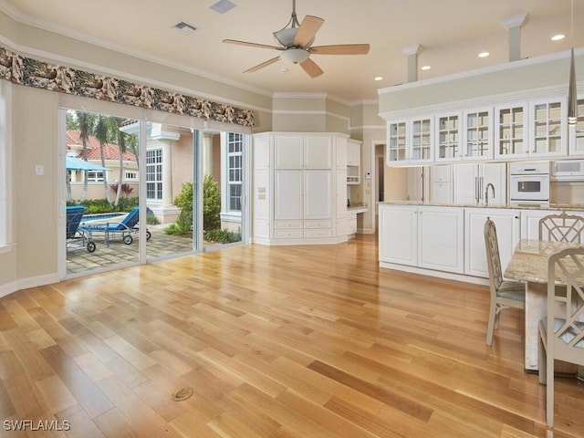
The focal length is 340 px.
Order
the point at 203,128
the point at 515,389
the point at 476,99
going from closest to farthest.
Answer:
1. the point at 515,389
2. the point at 476,99
3. the point at 203,128

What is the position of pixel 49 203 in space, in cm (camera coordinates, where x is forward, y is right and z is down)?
(425, -304, -19)

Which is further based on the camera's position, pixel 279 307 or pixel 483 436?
pixel 279 307

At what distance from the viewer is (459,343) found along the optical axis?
2.60 meters

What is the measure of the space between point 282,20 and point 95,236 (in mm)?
4195

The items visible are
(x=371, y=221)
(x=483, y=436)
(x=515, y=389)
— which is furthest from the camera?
(x=371, y=221)

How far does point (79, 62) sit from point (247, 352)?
4.41 meters

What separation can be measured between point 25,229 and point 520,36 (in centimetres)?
670

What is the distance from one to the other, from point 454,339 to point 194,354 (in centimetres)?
200

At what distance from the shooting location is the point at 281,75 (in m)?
6.19

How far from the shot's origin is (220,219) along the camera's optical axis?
7.18 m

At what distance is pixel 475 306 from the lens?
134 inches

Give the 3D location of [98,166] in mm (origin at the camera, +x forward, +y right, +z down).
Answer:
(4887, -2801, -758)

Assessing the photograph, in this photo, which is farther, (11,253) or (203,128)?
(203,128)

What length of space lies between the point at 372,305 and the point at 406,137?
276 centimetres

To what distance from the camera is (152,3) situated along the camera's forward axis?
3.79 m

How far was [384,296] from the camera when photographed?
12.3 feet

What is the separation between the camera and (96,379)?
2127 millimetres

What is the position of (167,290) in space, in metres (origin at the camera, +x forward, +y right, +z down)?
(3.97, -1.46, 0.84)

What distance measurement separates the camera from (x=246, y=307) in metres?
3.39

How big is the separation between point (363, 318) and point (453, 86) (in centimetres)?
340

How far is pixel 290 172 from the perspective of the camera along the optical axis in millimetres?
6953

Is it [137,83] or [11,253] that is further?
[137,83]
